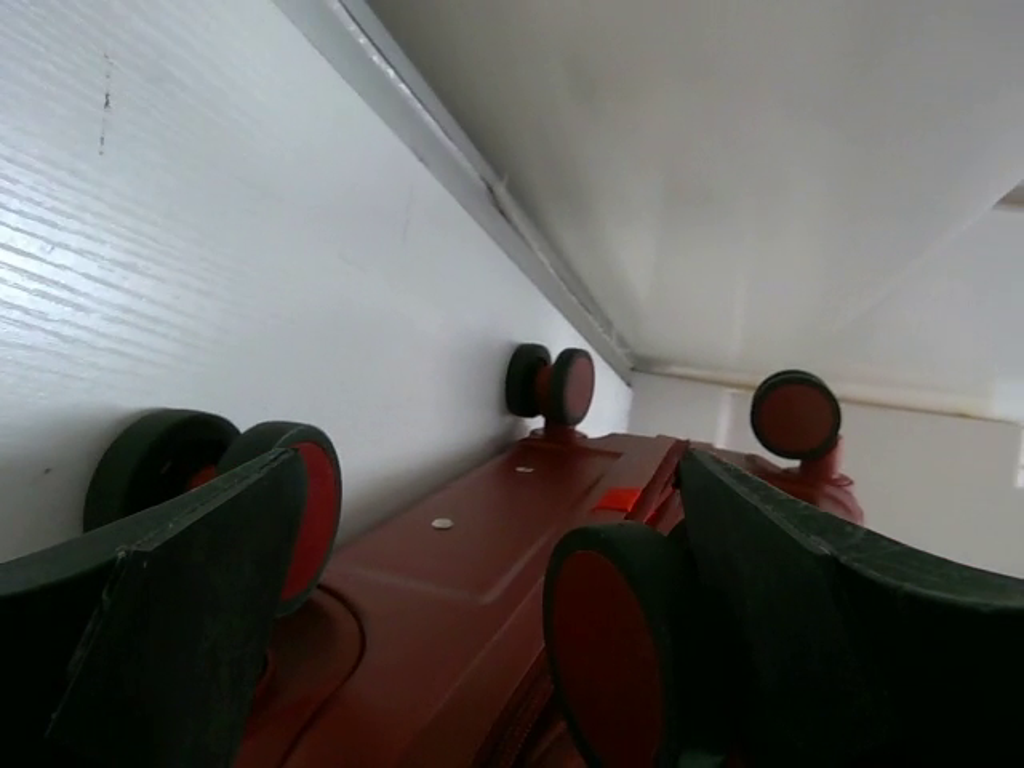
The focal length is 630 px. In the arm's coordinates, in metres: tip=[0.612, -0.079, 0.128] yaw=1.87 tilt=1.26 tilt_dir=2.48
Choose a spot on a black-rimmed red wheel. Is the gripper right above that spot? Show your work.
Black-rimmed red wheel: at (794, 408)
Spot straight below the gripper: (207, 415)
Offset right in the picture ≈ 0.296 m
Offset up in the picture ≈ -0.076 m
Picture right, in the arm's axes = (cos(yaw), sin(yaw)) = (cos(1.87), sin(1.87)) = (-0.295, 0.956)
Picture up, in the arm's axes = (-sin(yaw), cos(yaw)) = (-0.956, -0.295)
Move = offset right × picture right + offset up × picture up = 0.296 × (-0.295, 0.956) + (-0.076) × (-0.956, -0.295) = (-0.015, 0.305) m
Goal = tip + move = (0.612, -0.079) + (-0.015, 0.305) = (0.597, 0.226) m
Length of the move = √((-0.015)² + 0.305²) = 0.305 m
Lined up (within 0.02 m)? 0.305 ≥ 0.02, so no
